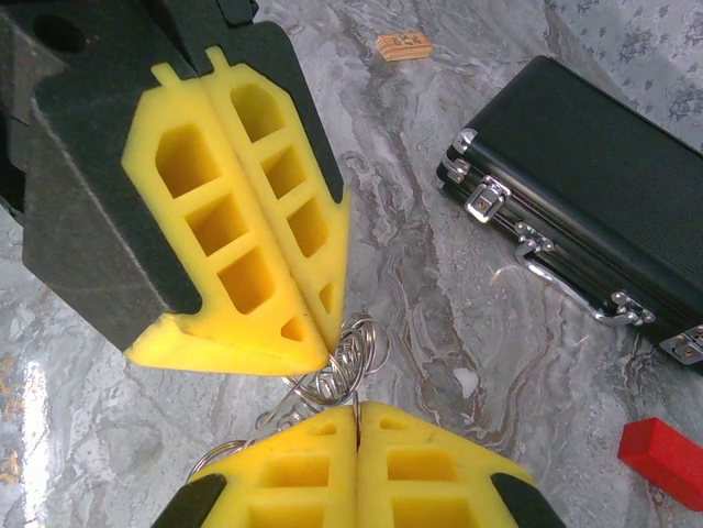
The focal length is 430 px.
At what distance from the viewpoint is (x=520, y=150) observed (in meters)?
0.352

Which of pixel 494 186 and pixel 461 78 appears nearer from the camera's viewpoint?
pixel 494 186

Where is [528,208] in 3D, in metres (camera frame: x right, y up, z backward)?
(0.141, 0.045, -0.343)

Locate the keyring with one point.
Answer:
[346,356]

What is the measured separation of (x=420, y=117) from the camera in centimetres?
45.0

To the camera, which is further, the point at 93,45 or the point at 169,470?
the point at 169,470

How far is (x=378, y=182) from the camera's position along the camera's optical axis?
389 millimetres

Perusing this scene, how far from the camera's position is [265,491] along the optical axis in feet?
0.197

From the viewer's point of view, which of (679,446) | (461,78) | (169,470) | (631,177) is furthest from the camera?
(461,78)

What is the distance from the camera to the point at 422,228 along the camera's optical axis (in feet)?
1.227

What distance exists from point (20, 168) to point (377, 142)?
14.10 inches

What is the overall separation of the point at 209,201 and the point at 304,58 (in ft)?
1.437

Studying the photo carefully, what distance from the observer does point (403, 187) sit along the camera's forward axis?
15.49 inches

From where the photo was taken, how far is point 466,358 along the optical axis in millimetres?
320

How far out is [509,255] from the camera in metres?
0.381

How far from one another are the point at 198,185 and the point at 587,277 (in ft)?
1.154

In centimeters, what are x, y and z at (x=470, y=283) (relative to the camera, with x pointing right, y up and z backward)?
(9.8, -1.6, -35.6)

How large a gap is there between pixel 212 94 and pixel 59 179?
2.8 cm
